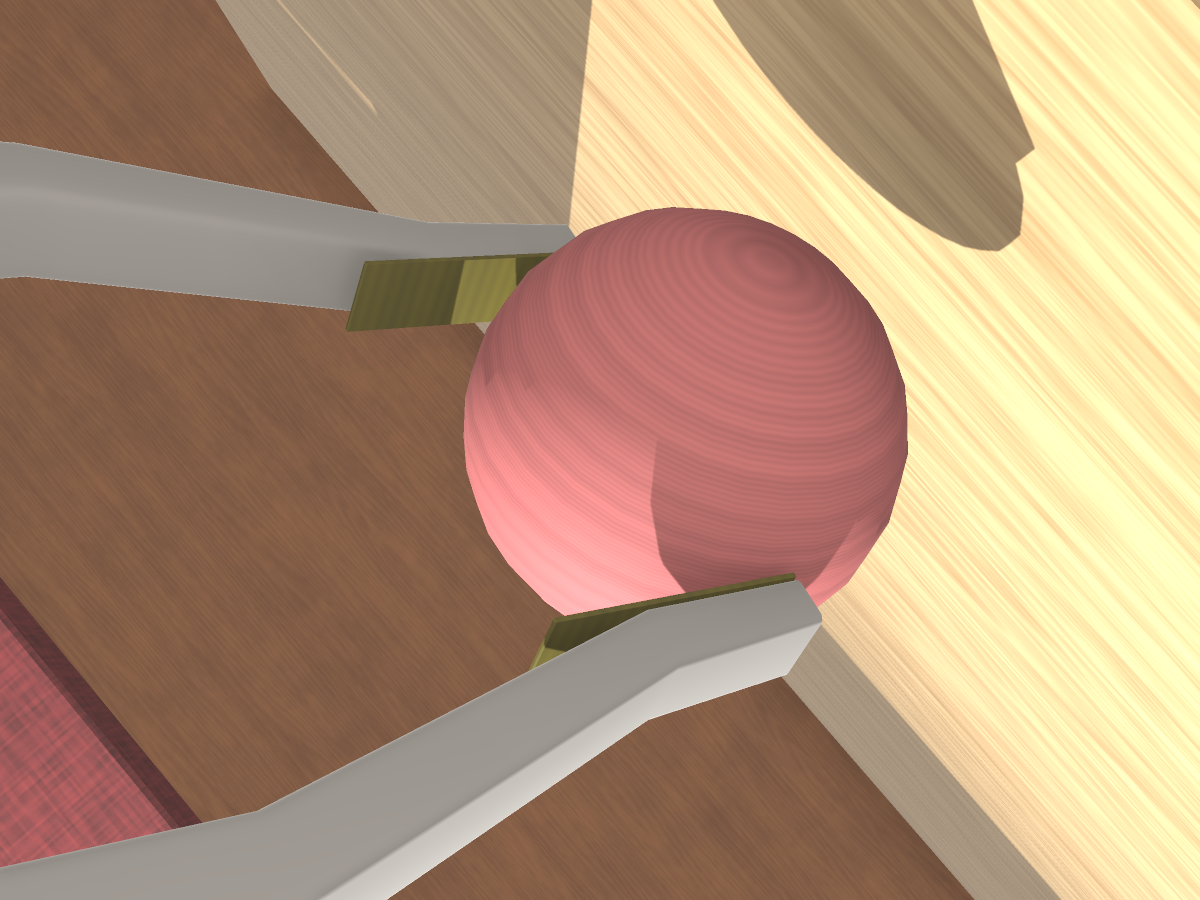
range to point x=531, y=234 = 9.7 inches
estimated 3D distance, point x=531, y=234 to the ball at x=684, y=414 = 2.3 inches
point x=709, y=285 → point x=730, y=262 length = 0.2 inches
